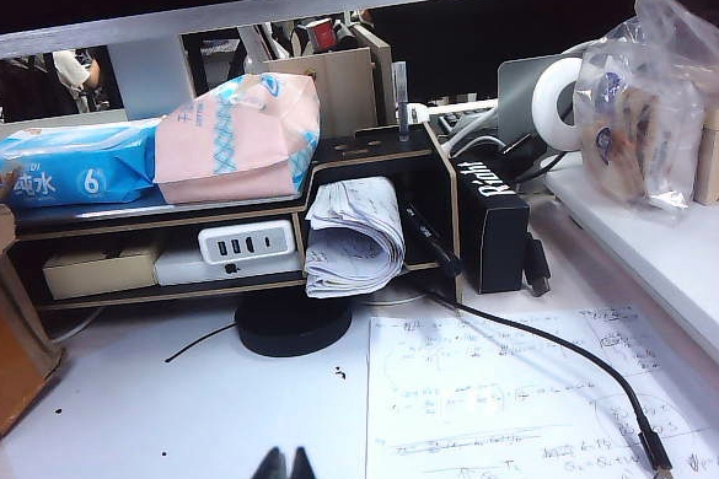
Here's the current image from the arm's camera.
[INFO] sideways alignment to the written sheet at (x=521, y=436): Right 0.114 metres.
[INFO] the written sheet at (x=521, y=436) offset from the fingertips along pointing direction: 0.168 metres.
